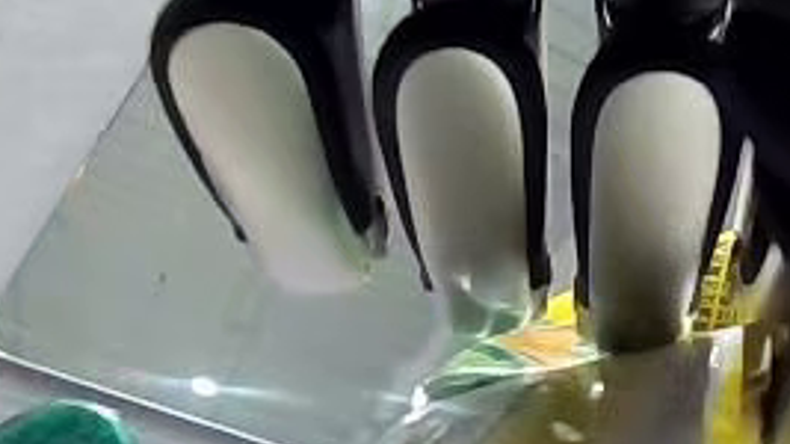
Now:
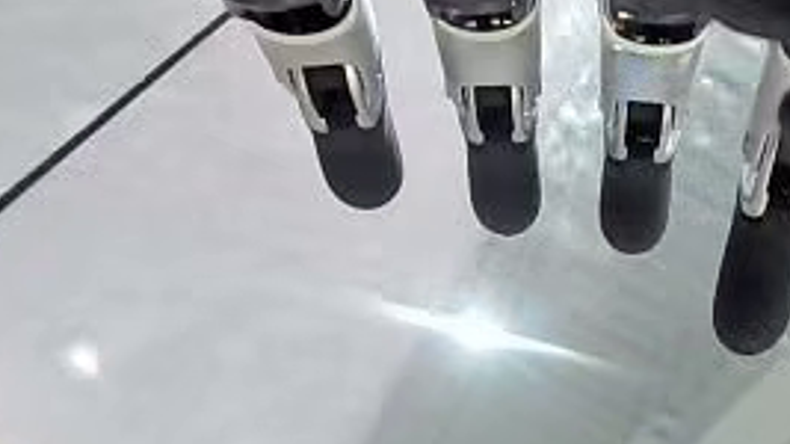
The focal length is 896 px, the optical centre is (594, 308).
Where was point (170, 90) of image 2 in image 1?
out of view
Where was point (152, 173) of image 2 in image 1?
out of view
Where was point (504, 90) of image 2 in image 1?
moved
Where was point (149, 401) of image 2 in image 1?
out of view
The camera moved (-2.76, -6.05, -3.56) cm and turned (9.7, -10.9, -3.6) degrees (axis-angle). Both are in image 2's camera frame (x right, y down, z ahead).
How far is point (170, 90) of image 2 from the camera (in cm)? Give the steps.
Same point in image 1: out of view, so can't triangulate
Estimated depth ≈ 52.5 cm
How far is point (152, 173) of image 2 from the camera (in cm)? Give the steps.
Same point in image 1: out of view, so can't triangulate
Estimated depth ≈ 49.2 cm
